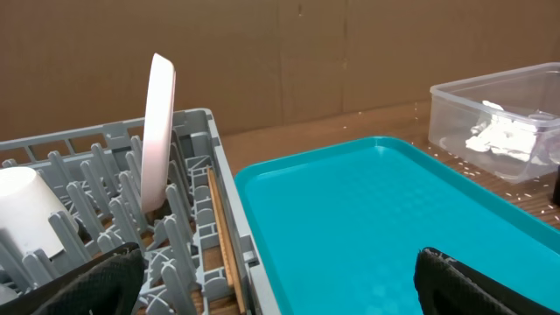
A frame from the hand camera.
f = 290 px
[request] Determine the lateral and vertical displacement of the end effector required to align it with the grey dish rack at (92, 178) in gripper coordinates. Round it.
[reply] 24 centimetres left; 11 centimetres down
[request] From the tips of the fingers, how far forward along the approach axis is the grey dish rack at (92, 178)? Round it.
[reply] 24 centimetres
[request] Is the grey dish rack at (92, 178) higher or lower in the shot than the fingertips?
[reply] higher
